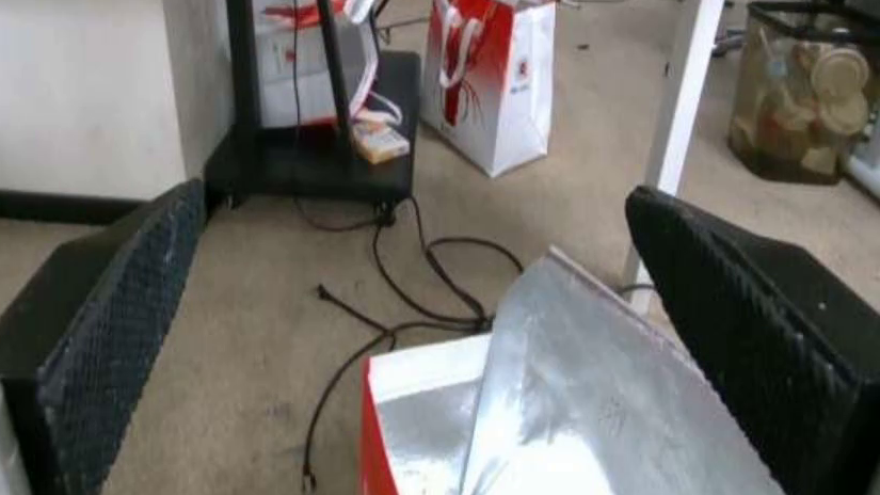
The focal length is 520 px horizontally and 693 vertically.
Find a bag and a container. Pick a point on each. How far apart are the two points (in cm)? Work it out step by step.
Bag: pixel (486, 91), depth: about 112.0 cm
Container: pixel (811, 57), depth: about 108.5 cm
Difference across the image: about 68.9 cm
Depth difference = 112.0 - 108.5 = 3.5 cm
Total distance = sqrt(difference across the image^2 + depth difference^2) = sqrt(68.9^2 + 3.5^2) = 69.0 cm
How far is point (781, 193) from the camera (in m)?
1.127
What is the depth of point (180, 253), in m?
0.106
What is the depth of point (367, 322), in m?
0.816
